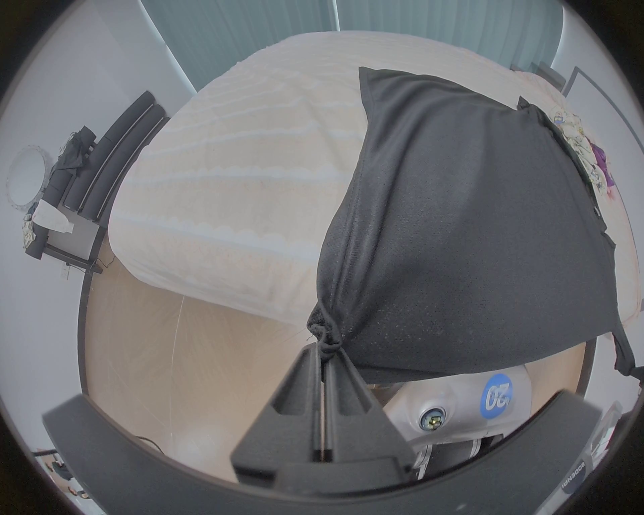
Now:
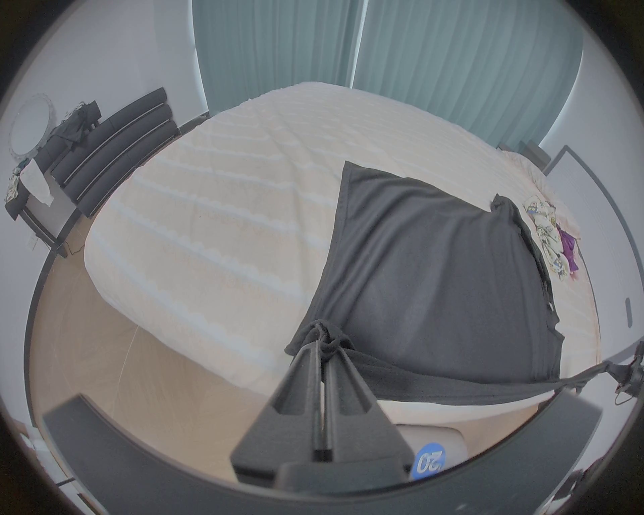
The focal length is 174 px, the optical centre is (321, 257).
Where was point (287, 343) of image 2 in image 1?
[330, 230]
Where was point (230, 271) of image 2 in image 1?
[252, 179]
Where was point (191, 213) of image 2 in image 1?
[204, 152]
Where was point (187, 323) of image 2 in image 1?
[211, 242]
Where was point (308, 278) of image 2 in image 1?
[341, 163]
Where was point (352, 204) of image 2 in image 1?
[371, 100]
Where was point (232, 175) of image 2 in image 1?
[239, 112]
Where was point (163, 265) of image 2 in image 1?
[182, 200]
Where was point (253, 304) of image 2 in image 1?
[282, 200]
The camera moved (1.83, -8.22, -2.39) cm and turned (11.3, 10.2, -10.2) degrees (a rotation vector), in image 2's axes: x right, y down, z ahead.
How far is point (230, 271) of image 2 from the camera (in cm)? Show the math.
In image 1: (252, 179)
Lens distortion: too large to triangulate
Estimated depth: about 19.4 cm
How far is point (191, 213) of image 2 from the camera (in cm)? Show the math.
In image 1: (204, 152)
Lens distortion: too large to triangulate
Estimated depth: about 22.9 cm
